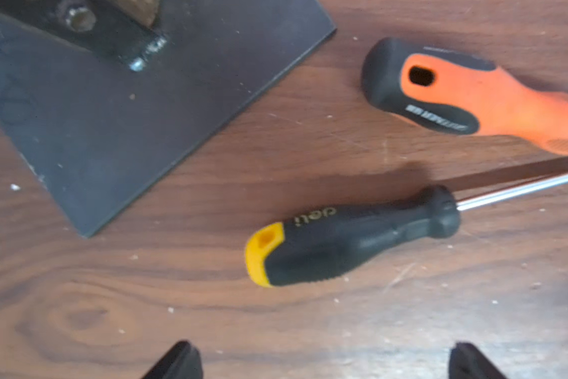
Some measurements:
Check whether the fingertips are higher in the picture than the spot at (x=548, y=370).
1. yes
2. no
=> 1. yes
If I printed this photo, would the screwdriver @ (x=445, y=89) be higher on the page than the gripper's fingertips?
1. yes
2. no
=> 1. yes
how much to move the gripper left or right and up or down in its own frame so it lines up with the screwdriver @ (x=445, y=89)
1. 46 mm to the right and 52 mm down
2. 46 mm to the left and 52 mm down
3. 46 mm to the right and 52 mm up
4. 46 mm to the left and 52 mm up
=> 3. 46 mm to the right and 52 mm up
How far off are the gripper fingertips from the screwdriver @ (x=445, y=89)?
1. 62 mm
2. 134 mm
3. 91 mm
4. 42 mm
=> 3. 91 mm
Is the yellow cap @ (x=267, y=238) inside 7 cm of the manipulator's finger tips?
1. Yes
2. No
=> 1. Yes
